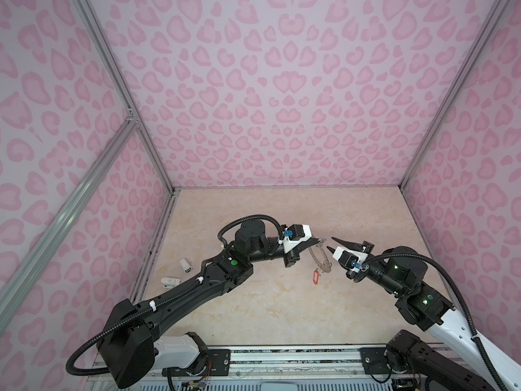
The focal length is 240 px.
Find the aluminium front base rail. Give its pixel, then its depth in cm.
(320, 362), 75.8 cm
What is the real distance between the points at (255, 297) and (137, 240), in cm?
54.4
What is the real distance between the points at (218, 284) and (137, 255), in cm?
64.8
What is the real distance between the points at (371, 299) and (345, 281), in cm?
10.4
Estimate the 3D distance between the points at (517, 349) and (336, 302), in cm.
51.2
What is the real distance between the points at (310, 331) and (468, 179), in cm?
77.4
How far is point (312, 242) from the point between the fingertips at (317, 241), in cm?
2.8
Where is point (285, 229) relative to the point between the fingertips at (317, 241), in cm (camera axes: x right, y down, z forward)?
-9.1, -3.5, -2.5
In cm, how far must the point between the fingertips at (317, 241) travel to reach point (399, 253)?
20.5
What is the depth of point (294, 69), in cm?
86.0
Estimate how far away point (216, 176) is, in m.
1.22
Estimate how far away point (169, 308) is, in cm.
45.1
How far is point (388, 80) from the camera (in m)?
0.88
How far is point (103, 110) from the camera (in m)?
0.80
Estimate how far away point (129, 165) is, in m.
0.95
